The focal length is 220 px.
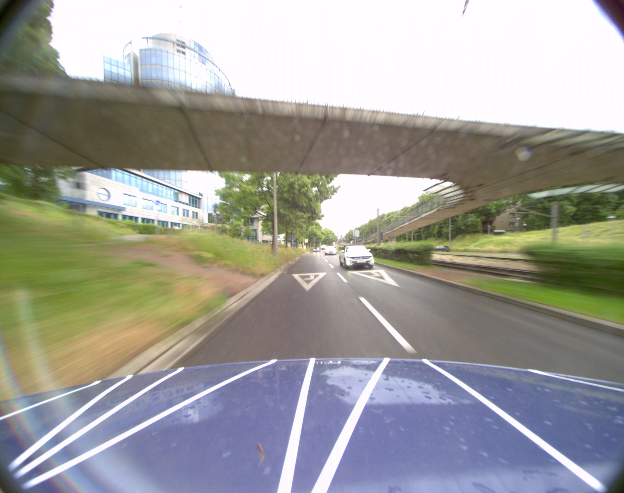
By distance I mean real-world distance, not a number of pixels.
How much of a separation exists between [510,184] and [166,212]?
5371 centimetres

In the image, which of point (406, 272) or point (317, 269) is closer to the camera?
point (406, 272)

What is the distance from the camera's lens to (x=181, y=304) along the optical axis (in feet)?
15.3

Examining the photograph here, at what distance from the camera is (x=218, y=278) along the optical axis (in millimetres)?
7976

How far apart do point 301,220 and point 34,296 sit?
23.5 m

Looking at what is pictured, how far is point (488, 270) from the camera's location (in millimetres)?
12992

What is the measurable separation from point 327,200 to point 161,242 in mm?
13884

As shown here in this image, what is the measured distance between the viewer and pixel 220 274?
849 cm

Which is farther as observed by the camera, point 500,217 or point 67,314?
point 500,217

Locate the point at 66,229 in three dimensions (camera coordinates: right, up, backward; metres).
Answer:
(-10.98, 0.88, -9.75)

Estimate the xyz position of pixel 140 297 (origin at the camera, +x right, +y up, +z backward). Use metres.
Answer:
(-3.26, -0.91, -4.15)

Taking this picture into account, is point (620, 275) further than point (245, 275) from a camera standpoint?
No

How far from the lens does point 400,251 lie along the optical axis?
1722cm

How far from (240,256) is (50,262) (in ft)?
21.5

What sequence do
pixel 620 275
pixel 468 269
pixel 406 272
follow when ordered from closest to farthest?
pixel 620 275 < pixel 406 272 < pixel 468 269

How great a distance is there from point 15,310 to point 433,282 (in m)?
10.3

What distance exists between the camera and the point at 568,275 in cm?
597

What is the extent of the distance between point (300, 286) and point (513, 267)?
13.6m

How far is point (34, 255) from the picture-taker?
4191mm

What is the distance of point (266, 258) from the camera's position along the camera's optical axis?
12.8 m

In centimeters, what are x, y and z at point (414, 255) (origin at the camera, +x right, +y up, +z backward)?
(677, -41, -1458)

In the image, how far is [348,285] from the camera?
28.6 ft

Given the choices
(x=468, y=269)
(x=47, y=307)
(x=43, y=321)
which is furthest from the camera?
(x=468, y=269)
